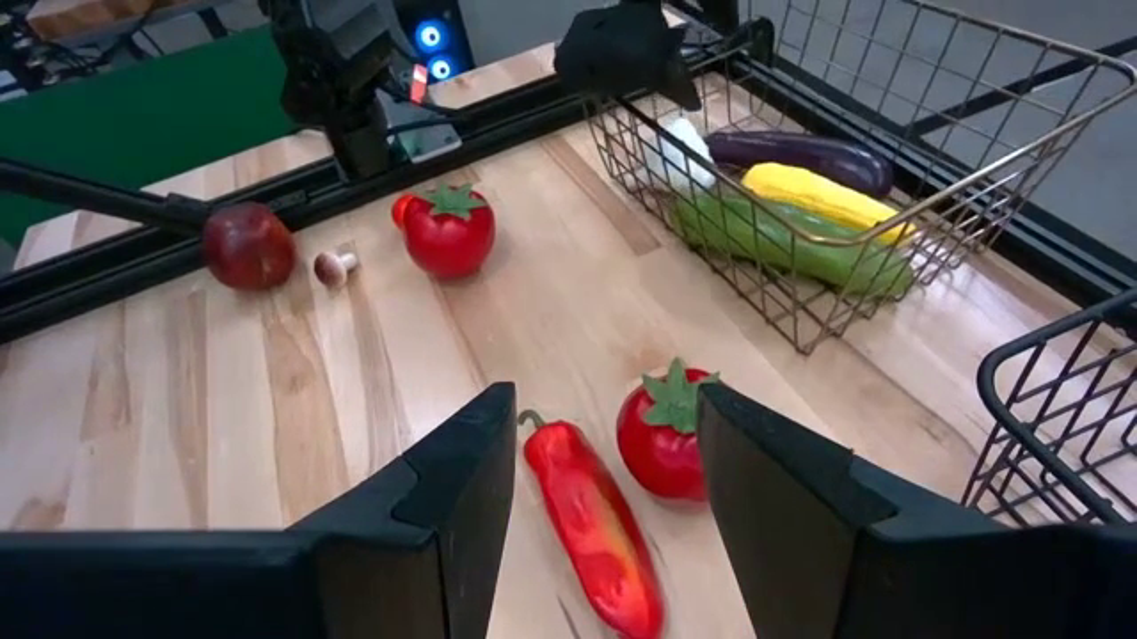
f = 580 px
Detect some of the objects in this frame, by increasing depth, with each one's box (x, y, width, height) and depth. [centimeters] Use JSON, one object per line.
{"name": "red tomato", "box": [616, 359, 102, 142], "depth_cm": 27.4}
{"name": "red chili pepper", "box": [519, 410, 145, 229], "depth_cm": 28.3}
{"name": "wire basket", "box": [963, 289, 174, 236], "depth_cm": 31.8}
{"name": "green cucumber", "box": [672, 193, 241, 103], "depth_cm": 39.4}
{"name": "yellow corn", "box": [743, 163, 163, 80], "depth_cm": 40.5}
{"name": "red tomato", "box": [403, 185, 93, 94], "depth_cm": 41.4}
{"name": "purple eggplant", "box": [705, 131, 187, 68], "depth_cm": 41.7}
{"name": "dark red apple", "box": [203, 202, 94, 89], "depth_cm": 44.7}
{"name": "small mushroom", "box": [313, 252, 46, 37], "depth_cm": 45.9}

